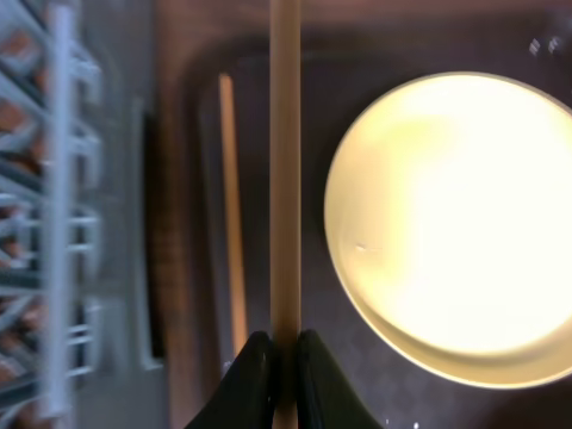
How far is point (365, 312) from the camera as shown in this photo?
217mm

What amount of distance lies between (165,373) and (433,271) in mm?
165

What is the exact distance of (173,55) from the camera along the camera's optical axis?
264 millimetres

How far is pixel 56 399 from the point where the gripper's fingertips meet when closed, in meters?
0.082

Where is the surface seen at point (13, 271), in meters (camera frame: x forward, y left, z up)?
(0.214, 0.153, -0.032)

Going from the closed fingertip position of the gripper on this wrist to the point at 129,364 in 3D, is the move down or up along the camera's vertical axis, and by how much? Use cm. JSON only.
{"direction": "down", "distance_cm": 3.4}

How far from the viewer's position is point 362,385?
0.218 metres

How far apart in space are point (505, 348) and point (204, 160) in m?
0.213

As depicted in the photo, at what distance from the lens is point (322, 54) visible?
0.878 ft

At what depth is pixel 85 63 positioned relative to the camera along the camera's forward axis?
173 millimetres

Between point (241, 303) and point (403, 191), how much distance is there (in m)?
0.121

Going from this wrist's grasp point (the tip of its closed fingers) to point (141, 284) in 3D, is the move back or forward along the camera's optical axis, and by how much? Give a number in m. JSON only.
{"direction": "forward", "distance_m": 0.099}

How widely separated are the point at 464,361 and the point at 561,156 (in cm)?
14.7

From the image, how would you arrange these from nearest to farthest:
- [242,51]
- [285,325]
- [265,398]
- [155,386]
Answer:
[265,398] < [285,325] < [155,386] < [242,51]

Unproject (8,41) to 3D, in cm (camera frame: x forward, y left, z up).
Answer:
(25.4, 18.6, 11.6)

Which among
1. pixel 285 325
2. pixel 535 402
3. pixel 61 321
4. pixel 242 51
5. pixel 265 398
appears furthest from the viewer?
pixel 242 51

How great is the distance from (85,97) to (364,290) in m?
0.177

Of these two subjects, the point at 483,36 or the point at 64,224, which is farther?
the point at 483,36

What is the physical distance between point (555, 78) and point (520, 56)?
0.029 m

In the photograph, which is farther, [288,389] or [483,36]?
[483,36]

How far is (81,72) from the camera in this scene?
0.171 metres

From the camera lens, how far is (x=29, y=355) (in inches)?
8.20

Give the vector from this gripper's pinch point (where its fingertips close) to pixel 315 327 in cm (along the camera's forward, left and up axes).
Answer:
(12.9, -1.9, -3.1)

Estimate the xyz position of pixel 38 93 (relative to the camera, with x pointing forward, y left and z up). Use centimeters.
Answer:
(23.2, 15.1, 7.4)

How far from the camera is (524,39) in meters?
0.278

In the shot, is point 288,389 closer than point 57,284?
Yes

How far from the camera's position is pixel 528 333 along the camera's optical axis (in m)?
0.228
